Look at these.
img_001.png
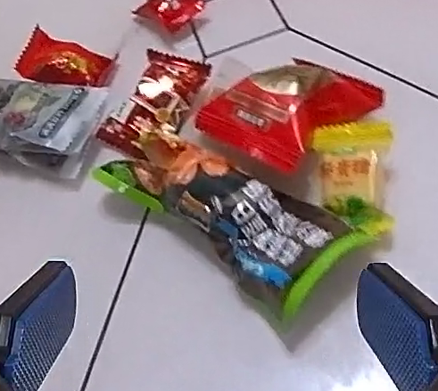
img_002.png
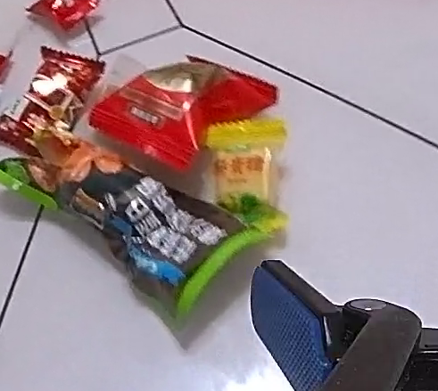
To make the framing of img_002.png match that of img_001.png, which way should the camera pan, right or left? left
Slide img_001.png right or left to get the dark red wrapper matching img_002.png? left
